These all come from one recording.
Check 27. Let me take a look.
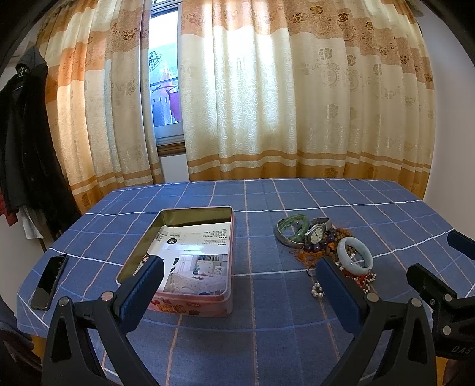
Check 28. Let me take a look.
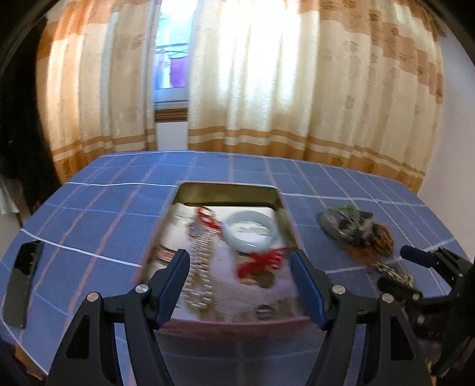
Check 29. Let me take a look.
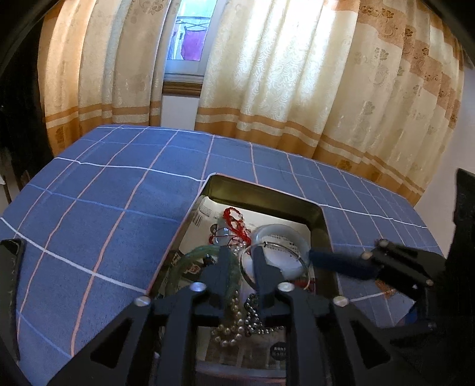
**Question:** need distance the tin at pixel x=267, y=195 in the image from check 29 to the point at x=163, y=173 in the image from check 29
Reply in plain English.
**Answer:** The straight-line distance between the tin at pixel x=267, y=195 in the image from check 29 and the point at x=163, y=173 in the image from check 29 is 0.160 m.

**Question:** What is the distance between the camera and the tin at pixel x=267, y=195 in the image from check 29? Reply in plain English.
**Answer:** The estimated depth of the tin at pixel x=267, y=195 in the image from check 29 from the camera is 0.227 m.

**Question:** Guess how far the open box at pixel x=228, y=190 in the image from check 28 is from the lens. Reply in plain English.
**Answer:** The distance between the lens and the open box at pixel x=228, y=190 in the image from check 28 is 0.274 m.

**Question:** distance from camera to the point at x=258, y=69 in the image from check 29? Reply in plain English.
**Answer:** The estimated depth of the point at x=258, y=69 in the image from check 29 from the camera is 0.516 m.

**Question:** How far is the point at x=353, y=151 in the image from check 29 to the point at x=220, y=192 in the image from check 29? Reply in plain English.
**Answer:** Going straight from the point at x=353, y=151 in the image from check 29 to the point at x=220, y=192 in the image from check 29 covers 0.839 m.

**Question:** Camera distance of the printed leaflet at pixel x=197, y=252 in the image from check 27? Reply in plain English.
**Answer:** The printed leaflet at pixel x=197, y=252 in the image from check 27 appears at a camera distance of 0.299 m.

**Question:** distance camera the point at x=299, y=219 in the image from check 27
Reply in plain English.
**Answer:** The depth at the point at x=299, y=219 in the image from check 27 is 0.312 m.

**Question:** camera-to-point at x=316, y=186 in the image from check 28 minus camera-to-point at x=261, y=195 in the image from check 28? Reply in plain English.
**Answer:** Measured from the camera, the point at x=316, y=186 in the image from check 28 sits behind the point at x=261, y=195 in the image from check 28 by 0.113 m.

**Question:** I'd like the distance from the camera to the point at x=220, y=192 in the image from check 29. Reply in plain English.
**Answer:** Along the camera's viewing axis, the point at x=220, y=192 in the image from check 29 is 0.234 m out.

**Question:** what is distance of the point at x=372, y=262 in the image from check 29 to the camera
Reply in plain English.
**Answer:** Measured from the camera, the point at x=372, y=262 in the image from check 29 is 0.107 m away.

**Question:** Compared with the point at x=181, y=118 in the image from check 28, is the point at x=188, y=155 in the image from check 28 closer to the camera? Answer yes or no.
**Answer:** Yes.

